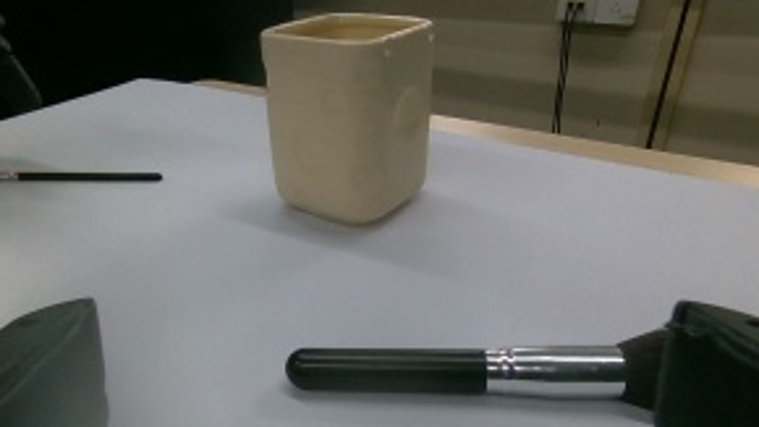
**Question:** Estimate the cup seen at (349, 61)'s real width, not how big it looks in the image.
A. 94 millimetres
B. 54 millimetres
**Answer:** A. 94 millimetres

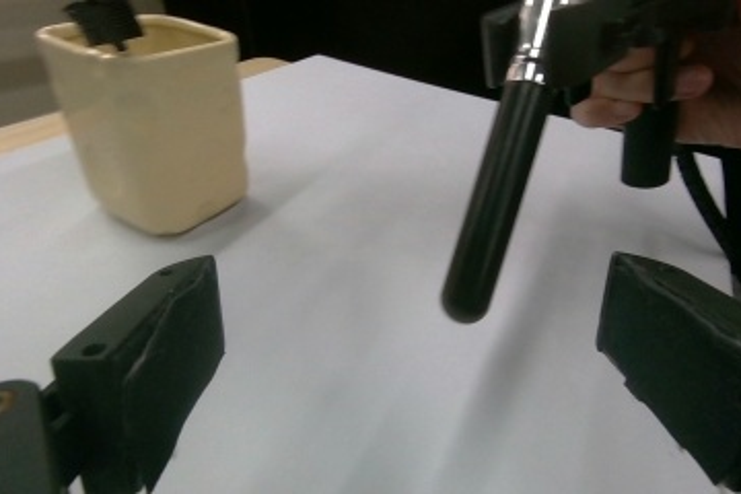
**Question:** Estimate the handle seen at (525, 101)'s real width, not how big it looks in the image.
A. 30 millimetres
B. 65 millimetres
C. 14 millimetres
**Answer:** C. 14 millimetres

